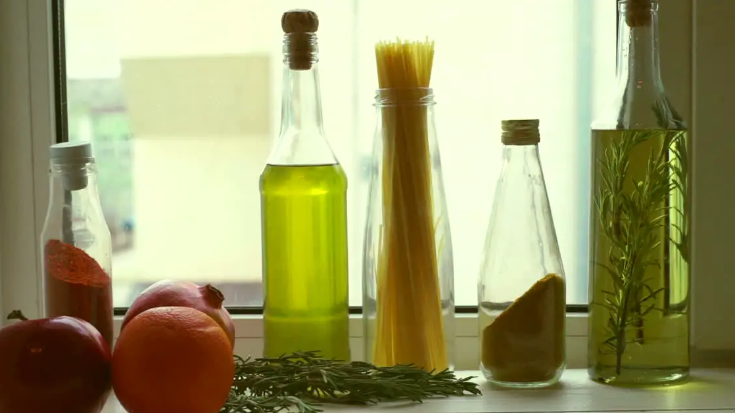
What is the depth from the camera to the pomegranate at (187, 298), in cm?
142.5
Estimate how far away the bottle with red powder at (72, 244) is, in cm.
145.1
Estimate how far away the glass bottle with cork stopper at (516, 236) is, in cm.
144.8
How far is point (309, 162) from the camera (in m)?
1.449
